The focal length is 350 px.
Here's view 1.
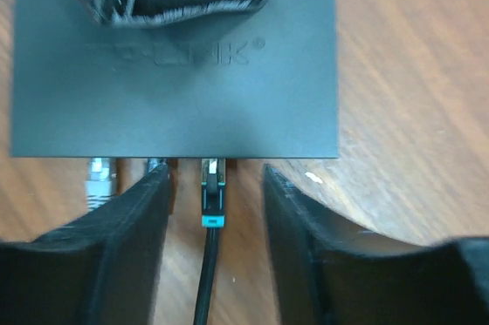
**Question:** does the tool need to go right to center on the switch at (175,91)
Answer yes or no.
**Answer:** no

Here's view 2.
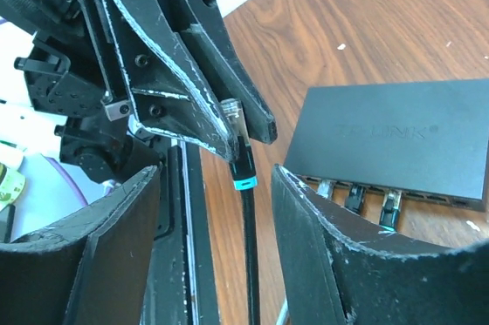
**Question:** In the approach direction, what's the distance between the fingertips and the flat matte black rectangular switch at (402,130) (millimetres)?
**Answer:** That'd be 99 millimeters.

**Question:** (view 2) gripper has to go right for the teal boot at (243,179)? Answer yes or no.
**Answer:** yes

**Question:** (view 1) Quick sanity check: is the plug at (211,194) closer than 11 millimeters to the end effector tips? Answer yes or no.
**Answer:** no

